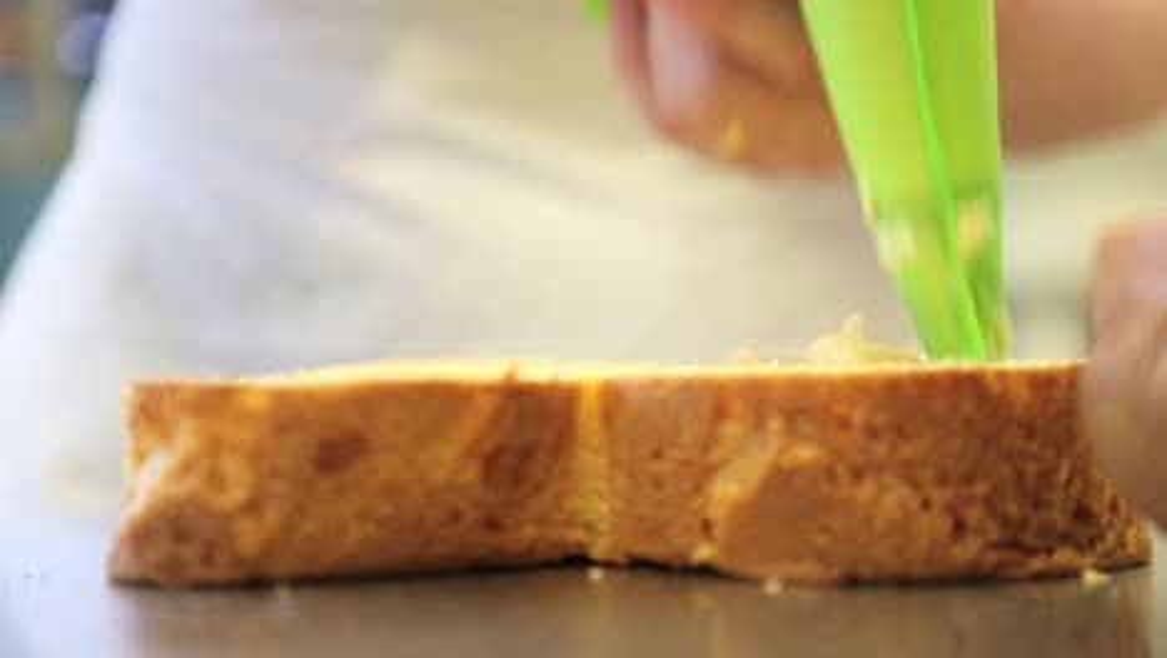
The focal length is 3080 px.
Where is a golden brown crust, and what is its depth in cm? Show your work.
Position in the image: (619, 477)
Opposite edges: (133, 477), (1098, 477)
Size in pixels = 1098 − 133 = 965 px
Actual size ≈ 11.6 cm
Depth = focal length × actual size ÷ size in pixels = 3080 × 11.6 ÷ 965 = 37.0 cm
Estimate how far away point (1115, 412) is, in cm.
33.5
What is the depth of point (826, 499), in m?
0.367
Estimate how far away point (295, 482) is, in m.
0.370
